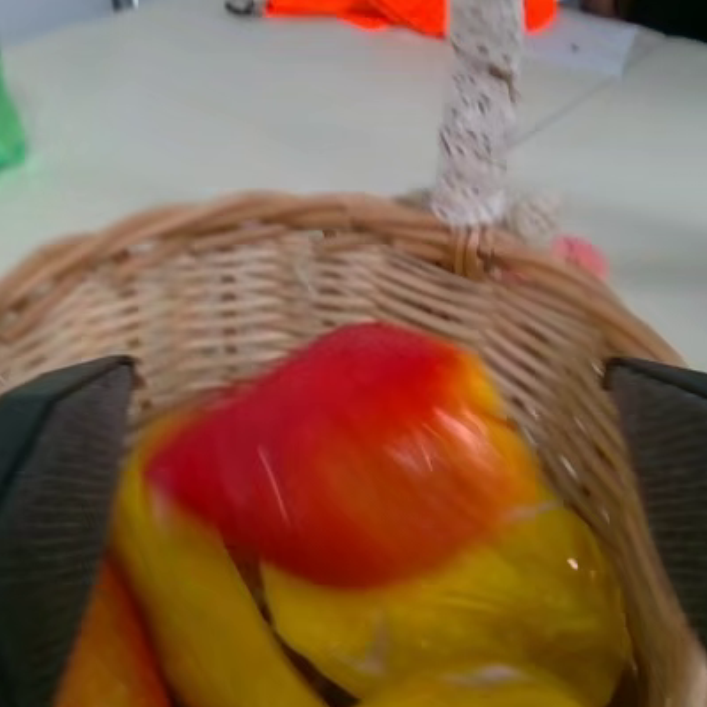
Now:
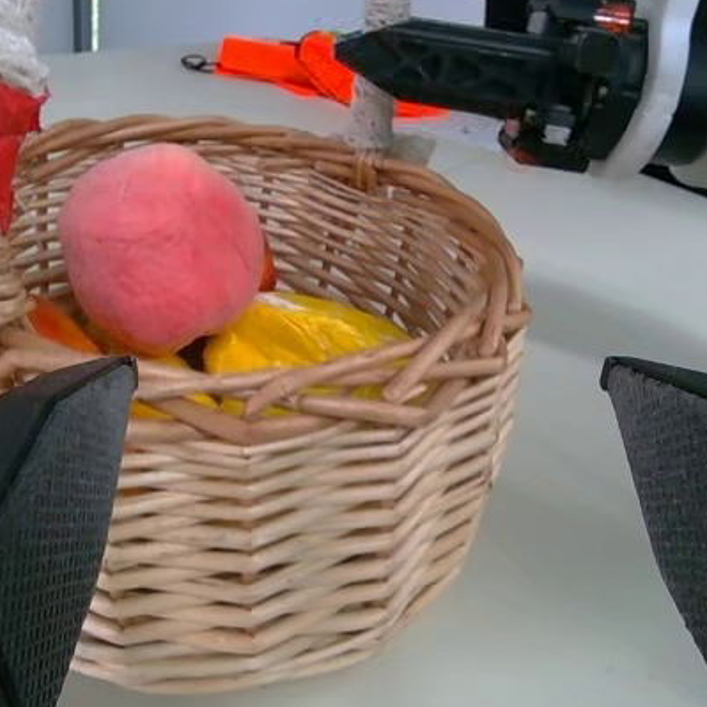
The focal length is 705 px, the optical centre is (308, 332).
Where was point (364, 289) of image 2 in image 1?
hidden
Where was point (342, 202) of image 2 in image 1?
[436, 288]
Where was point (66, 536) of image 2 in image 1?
on the gripper
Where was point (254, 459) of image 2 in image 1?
out of view
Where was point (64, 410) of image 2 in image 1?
on the gripper
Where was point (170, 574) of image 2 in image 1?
out of view
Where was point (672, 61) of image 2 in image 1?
out of view
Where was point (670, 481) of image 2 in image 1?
on the gripper
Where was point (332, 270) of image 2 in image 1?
hidden
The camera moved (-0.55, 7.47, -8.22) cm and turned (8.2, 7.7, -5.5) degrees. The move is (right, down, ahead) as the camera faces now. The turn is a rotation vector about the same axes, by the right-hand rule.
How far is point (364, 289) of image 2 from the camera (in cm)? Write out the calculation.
In image 1: hidden, so can't triangulate
Estimated depth ≈ 29.5 cm
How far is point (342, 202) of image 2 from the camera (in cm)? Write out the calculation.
In image 1: (436, 288)
Lens distortion: small
With the camera's turn undone = (436, 288) rotated by (-8.2, -7.7, 5.5) degrees = (339, 397)
Disparity in y = 397 − 202 = 195 px
Pixels from centre = 397 − 332 = 65 px
Depth = (focal length × move down − pixels from centre × move ahead) / disparity = (705 × 7.47 − 65 × (-8.22)) / 195 = (5266.35 − (-534.3)) / 195 = 5800.65 / 195 = 29.7 cm
